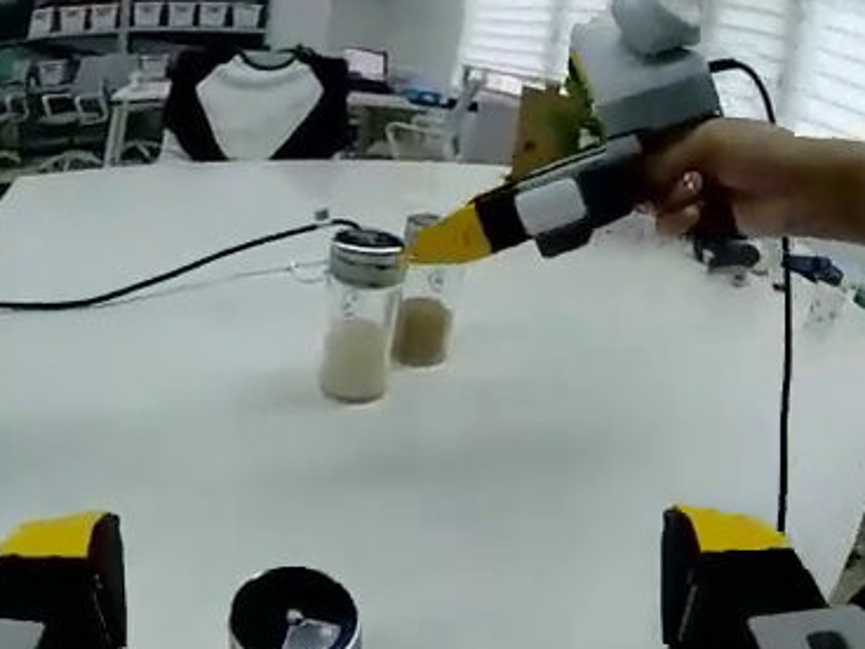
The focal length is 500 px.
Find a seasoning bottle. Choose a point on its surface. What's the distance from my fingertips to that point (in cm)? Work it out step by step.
Where the fingertips would meet: at (387, 492), depth: about 12.4 cm
Seasoning bottle: at (363, 257), depth: about 32.2 cm
Forward = object depth - fingertip depth = 32.2 - 12.4 = 19.8 cm
Right of the fingertips: about -2.0 cm
Down from the fingertips: about -7.9 cm
Distance = sqrt(forward^2 + right^2 + down^2) = sqrt(19.8^2 + (-2.0)^2 + (-7.9)^2) = 21.4 cm
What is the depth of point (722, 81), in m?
1.981
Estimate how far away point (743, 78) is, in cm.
187.1
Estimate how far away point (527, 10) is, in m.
3.190
